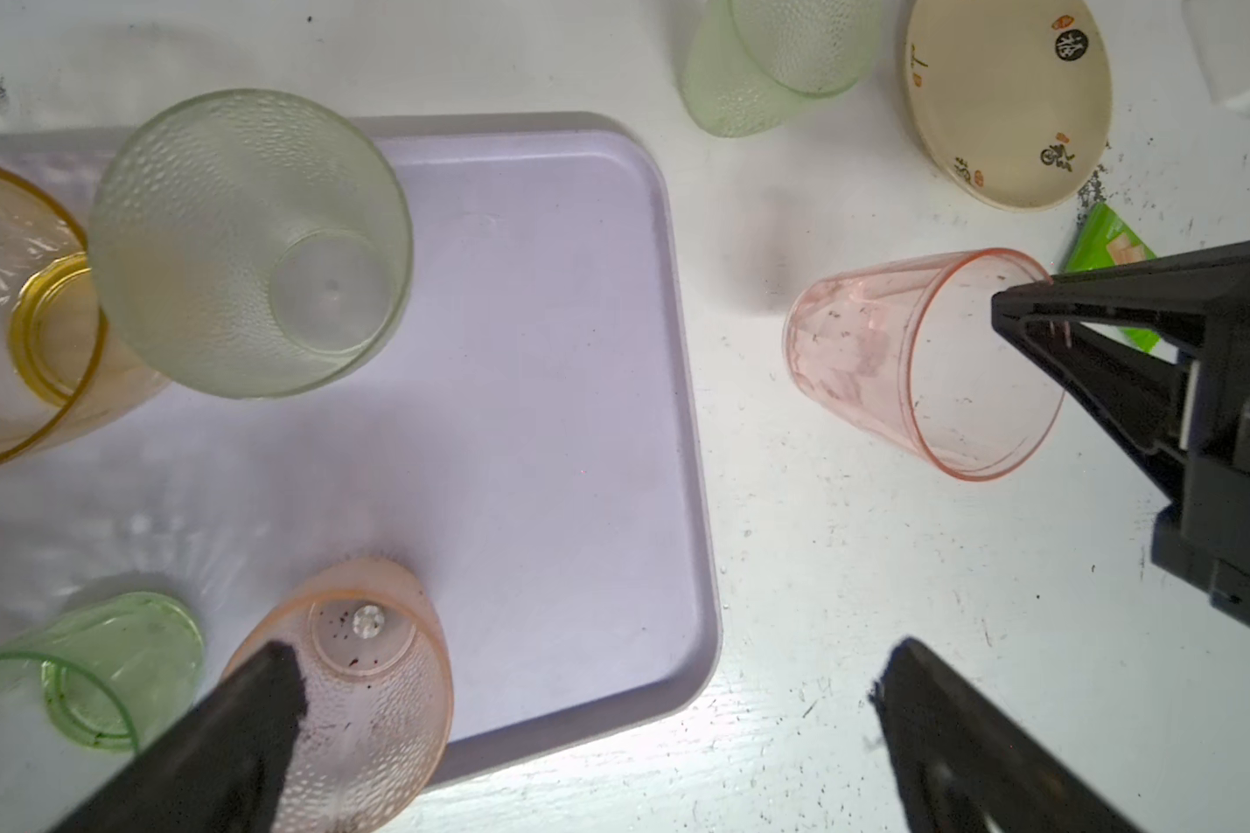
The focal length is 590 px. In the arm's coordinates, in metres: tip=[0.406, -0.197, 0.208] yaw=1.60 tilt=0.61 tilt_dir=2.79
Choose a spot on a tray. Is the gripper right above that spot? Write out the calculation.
Tray: pixel (496, 460)
Spot straight below the gripper: (480, 485)
Offset right in the image ≈ 0.007 m
Offset up in the image ≈ 0.011 m
Image right, in the arm's axes = (cos(yaw), sin(yaw)) = (cos(1.60), sin(1.60)) = (-0.029, 1.000)
Image up, in the arm's axes = (-sin(yaw), cos(yaw)) = (-1.000, -0.029)
Move = offset right * image right + offset up * image up = 0.007 * (-0.029, 1.000) + 0.011 * (-1.000, -0.029) = (-0.011, 0.007) m
New position = tip + move = (0.406, -0.197) + (-0.011, 0.007) = (0.395, -0.190) m
Distance to move = sqrt((-0.011)^2 + 0.007^2) = 0.013 m
Lined up (within 0.02 m)? 0.013 < 0.02, so yes
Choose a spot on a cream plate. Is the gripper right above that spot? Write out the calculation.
Cream plate: pixel (1009, 73)
Spot straight below the gripper: (480, 485)
Offset right in the image ≈ 0.323 m
Offset up in the image ≈ 0.226 m
Image right, in the arm's axes = (cos(yaw), sin(yaw)) = (cos(1.60), sin(1.60)) = (-0.029, 1.000)
Image up, in the arm's axes = (-sin(yaw), cos(yaw)) = (-1.000, -0.029)
Move = offset right * image right + offset up * image up = 0.323 * (-0.029, 1.000) + 0.226 * (-1.000, -0.029) = (-0.235, 0.316) m
New position = tip + move = (0.406, -0.197) + (-0.235, 0.316) = (0.171, 0.119) m
Distance to move = sqrt((-0.235)^2 + 0.316^2) = 0.394 m
Lined up (within 0.02 m)? 0.394 >= 0.02, so no
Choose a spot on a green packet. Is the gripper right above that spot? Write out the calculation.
Green packet: pixel (1108, 245)
Spot straight below the gripper: (480, 485)
Offset right in the image ≈ 0.379 m
Offset up in the image ≈ 0.125 m
Image right, in the arm's axes = (cos(yaw), sin(yaw)) = (cos(1.60), sin(1.60)) = (-0.029, 1.000)
Image up, in the arm's axes = (-sin(yaw), cos(yaw)) = (-1.000, -0.029)
Move = offset right * image right + offset up * image up = 0.379 * (-0.029, 1.000) + 0.125 * (-1.000, -0.029) = (-0.136, 0.375) m
New position = tip + move = (0.406, -0.197) + (-0.136, 0.375) = (0.270, 0.178) m
Distance to move = sqrt((-0.136)^2 + 0.375^2) = 0.399 m
Lined up (within 0.02 m)? 0.399 >= 0.02, so no
